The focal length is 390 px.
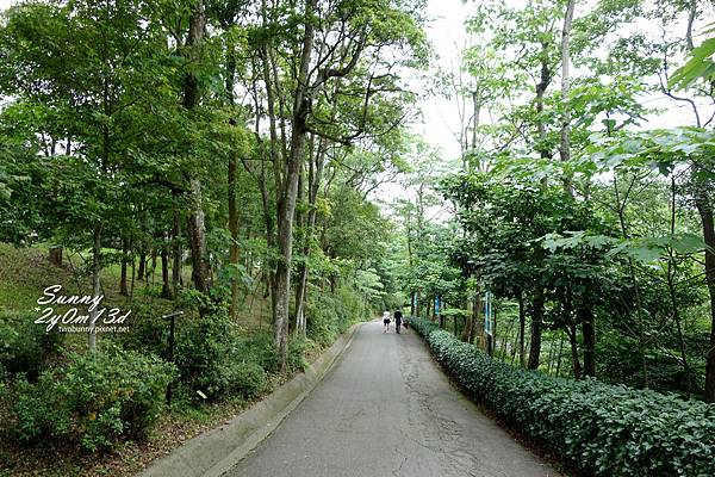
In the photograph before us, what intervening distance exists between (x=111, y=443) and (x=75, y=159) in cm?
297

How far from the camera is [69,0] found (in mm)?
4477

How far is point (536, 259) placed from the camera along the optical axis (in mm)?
7160

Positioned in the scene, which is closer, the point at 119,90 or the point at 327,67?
the point at 119,90

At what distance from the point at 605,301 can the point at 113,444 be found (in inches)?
288

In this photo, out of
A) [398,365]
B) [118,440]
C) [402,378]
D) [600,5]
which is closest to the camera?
[118,440]

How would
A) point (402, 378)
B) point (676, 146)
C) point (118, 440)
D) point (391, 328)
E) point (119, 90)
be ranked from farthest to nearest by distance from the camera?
1. point (391, 328)
2. point (402, 378)
3. point (119, 90)
4. point (118, 440)
5. point (676, 146)

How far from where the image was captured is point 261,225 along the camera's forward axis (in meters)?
15.3

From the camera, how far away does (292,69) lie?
32.2 feet

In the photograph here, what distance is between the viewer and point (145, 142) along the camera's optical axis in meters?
5.07

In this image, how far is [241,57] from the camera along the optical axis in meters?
7.40

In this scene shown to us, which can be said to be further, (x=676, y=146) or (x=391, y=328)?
(x=391, y=328)

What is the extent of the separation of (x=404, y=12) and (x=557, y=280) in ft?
22.2

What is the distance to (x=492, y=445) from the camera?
597 cm

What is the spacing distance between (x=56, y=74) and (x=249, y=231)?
15536 millimetres

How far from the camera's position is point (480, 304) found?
612 inches

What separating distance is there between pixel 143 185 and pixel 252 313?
12400 mm

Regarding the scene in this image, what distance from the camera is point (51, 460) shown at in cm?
351

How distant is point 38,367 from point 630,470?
7108 mm

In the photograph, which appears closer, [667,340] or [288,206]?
[667,340]

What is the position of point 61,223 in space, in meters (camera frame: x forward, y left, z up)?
(4.31, 3.31, 0.17)

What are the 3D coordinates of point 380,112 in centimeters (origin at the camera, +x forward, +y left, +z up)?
(1137, -68, 370)

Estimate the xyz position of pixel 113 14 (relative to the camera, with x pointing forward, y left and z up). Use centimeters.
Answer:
(470, 297, 272)
